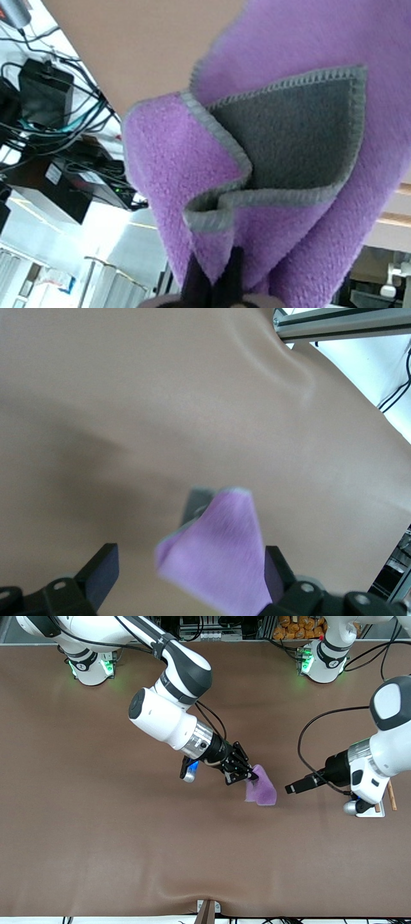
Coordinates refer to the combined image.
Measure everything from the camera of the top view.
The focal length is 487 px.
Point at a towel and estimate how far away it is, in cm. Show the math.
Pixel: (349, 41)
Edges: (201, 61), (400, 178)
Size in the image = √((400 − 201)² + (178 − 61)²) = 231 px
True size ≈ 9.2 cm
Depth = focal length × true size / size in the image = 487 × 9.2 / 231 = 19.4 cm
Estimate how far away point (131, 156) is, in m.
0.18
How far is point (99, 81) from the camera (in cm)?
75.3
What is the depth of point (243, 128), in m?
0.18
